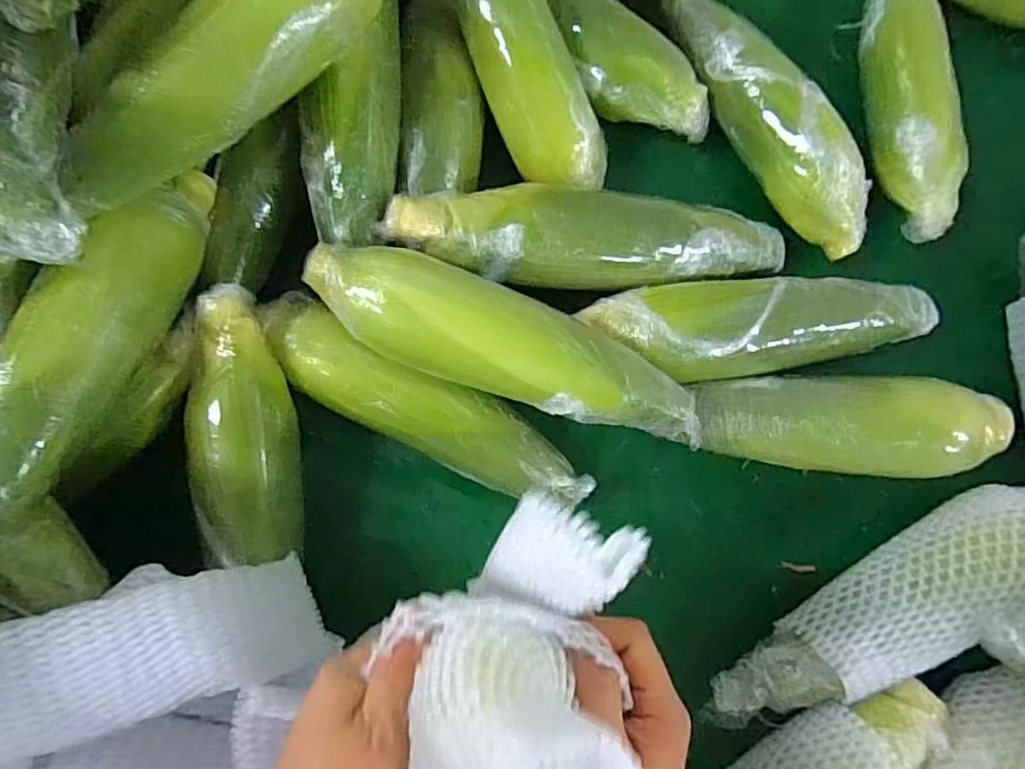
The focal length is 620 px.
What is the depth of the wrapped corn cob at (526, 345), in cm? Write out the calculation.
Edges: (306, 265), (699, 423)
Real size ≈ 24.9 cm
Apparent size = √((699 − 306)² + (423 − 265)²) = 424 px
Distance = focal length × real size ÷ apparent size = 620 × 24.9 ÷ 424 = 36.4 cm
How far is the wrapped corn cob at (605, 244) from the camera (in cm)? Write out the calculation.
Edges: (383, 221), (786, 259)
Real size ≈ 26.2 cm
Apparent size = √((786 − 383)² + (259 − 221)²) = 405 px
Distance = focal length × real size ÷ apparent size = 620 × 26.2 ÷ 405 = 40.1 cm
